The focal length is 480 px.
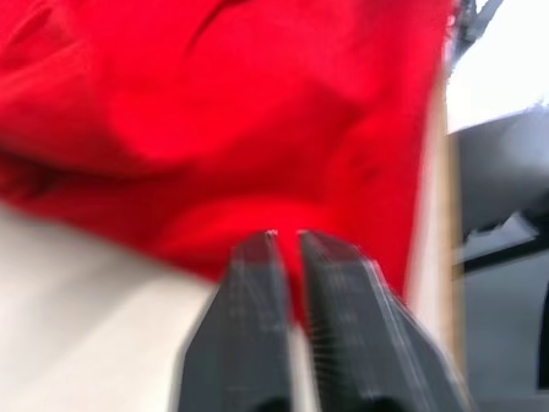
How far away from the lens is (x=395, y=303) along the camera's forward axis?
0.071 metres

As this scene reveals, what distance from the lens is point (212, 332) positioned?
0.065m

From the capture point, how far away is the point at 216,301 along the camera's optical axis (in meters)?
0.072

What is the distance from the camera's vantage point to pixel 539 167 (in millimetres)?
393

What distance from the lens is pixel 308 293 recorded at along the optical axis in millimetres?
79

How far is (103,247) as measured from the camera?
134mm

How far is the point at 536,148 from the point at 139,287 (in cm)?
36.3

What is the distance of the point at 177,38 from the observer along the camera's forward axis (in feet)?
0.597

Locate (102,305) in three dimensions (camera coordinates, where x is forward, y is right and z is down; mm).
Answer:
(131, -48, 28)

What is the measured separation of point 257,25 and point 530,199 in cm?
30.2

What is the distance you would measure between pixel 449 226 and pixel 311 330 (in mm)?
130

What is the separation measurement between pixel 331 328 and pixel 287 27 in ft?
0.526

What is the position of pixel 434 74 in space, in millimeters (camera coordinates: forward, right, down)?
(192, 62, -51)

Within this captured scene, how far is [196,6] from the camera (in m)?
0.192

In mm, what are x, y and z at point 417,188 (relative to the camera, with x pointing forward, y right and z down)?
(162, 47, -6)

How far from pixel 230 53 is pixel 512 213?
318mm

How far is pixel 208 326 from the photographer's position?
0.067m
